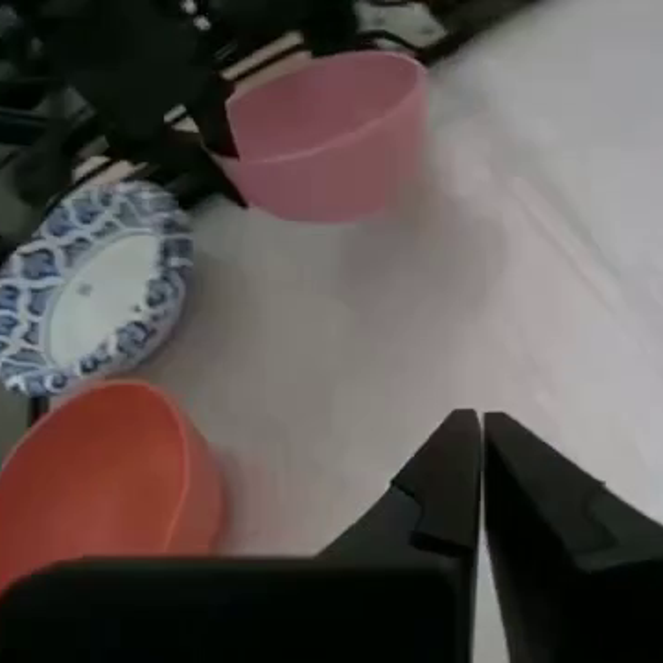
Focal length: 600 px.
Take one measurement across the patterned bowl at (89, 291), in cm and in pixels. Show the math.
Actual size ≈ 18.0 cm
Opposite edges: (4, 384), (177, 205)
Apparent size = √((177 - 4)² + (384 - 205)²) = 249 px
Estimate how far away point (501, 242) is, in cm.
43.3
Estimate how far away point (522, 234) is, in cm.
43.0
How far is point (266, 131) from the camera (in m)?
0.396
